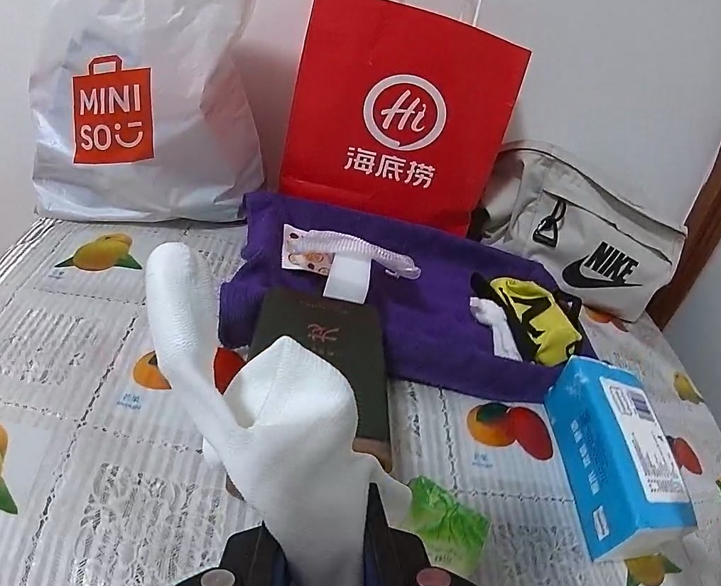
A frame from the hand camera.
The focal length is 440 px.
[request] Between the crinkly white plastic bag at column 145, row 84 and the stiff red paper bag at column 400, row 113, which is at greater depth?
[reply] the stiff red paper bag
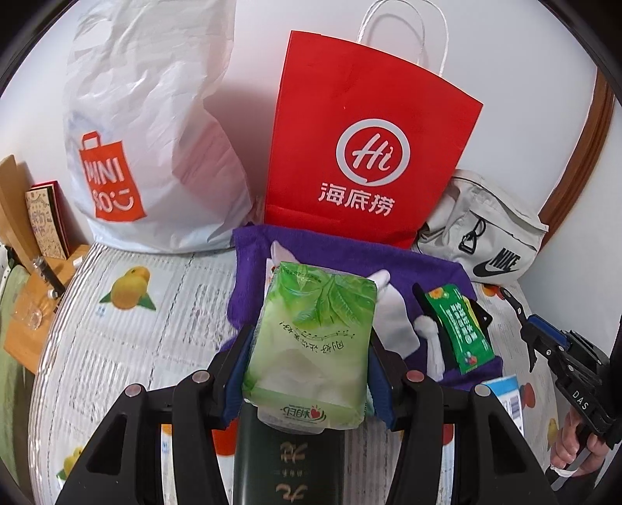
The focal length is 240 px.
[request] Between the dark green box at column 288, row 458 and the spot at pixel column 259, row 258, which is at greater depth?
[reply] the spot at pixel column 259, row 258
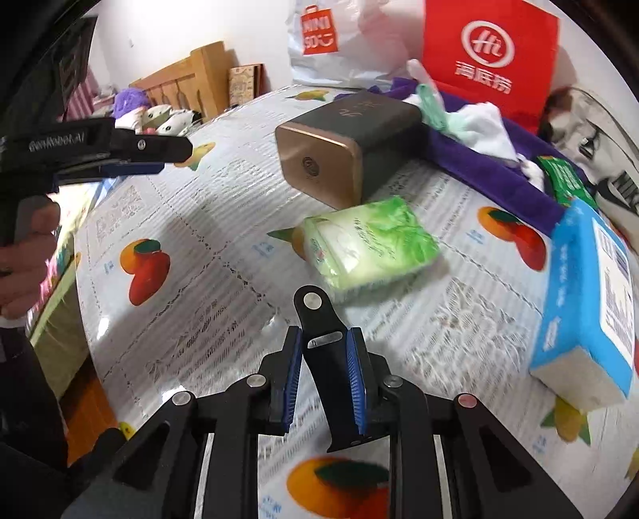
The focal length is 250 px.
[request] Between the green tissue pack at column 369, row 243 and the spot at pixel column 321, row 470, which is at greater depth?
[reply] the green tissue pack at column 369, row 243
